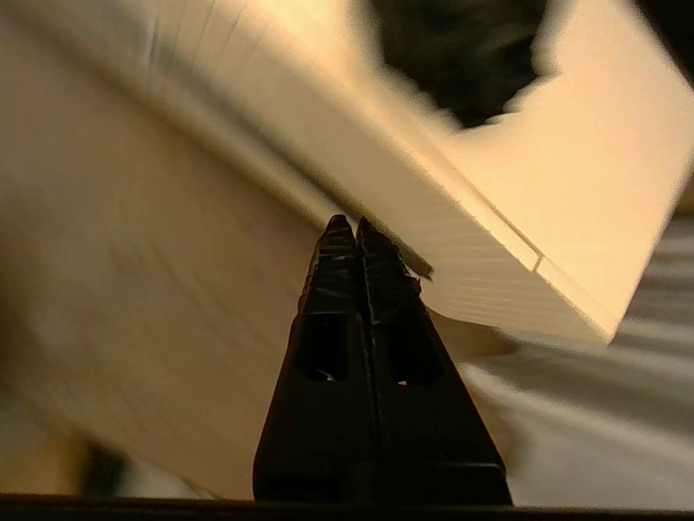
Question: what is distance between pixel (x=306, y=187) and pixel (x=488, y=362)
[cm]
Answer: 54.8 centimetres

Question: How far into the scene is pixel (x=507, y=413), counting from the camera, in cm?
Answer: 80.8 centimetres

Question: Say whether pixel (x=488, y=362) is located less than 60 centimetres from the camera that shot this. Reply YES or NO.
Answer: NO

Question: Is pixel (x=192, y=482) more than 50 centimetres from where the picture was taken? Reply YES or NO.
Answer: YES

Question: Camera distance of pixel (x=239, y=472), in cm?
Answer: 73.8 centimetres

Question: Work out whether pixel (x=306, y=187) or pixel (x=485, y=337) is the more distant one.
Answer: pixel (x=485, y=337)

